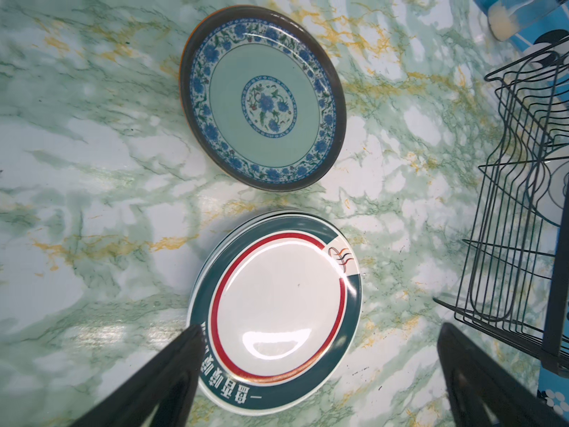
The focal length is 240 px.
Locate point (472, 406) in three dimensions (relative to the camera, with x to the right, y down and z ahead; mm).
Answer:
(62, 60, 74)

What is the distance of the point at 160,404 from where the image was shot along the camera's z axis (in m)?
0.087

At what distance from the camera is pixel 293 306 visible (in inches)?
11.02

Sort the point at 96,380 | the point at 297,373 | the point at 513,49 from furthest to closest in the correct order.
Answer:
the point at 513,49 → the point at 297,373 → the point at 96,380

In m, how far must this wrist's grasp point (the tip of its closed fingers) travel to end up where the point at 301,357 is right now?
0.208

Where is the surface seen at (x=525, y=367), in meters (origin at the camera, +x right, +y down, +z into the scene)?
(0.566, 0.342, 0.505)

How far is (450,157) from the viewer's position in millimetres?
362

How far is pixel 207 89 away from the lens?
0.658 ft

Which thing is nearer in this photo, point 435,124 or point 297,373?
point 297,373

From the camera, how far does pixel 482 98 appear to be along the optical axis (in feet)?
1.266

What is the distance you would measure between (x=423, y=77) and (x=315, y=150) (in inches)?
9.41

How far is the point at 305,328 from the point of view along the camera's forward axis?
11.26 inches

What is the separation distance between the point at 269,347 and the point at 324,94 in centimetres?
26.1

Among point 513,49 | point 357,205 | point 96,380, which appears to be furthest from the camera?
point 513,49

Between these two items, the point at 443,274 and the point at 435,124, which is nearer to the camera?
the point at 435,124

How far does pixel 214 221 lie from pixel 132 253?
0.069 meters

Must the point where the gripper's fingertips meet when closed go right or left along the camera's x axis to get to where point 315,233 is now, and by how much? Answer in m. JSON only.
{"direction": "right", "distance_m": 0.022}

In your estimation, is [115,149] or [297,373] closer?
[115,149]

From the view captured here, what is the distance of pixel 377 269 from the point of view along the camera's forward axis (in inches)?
12.71

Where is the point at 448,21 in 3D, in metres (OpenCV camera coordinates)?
(0.267, -0.292, 0.341)

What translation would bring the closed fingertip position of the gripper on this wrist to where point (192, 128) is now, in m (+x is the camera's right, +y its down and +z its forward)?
(-0.081, -0.105, 0.089)

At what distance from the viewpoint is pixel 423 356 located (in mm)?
368

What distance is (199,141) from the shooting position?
18.7cm

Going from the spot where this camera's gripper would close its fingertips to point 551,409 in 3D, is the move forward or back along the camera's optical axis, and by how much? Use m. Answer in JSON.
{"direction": "back", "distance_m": 0.043}

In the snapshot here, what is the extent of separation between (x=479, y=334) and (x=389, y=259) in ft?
0.955

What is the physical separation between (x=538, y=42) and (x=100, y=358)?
86.7 centimetres

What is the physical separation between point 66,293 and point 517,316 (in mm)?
739
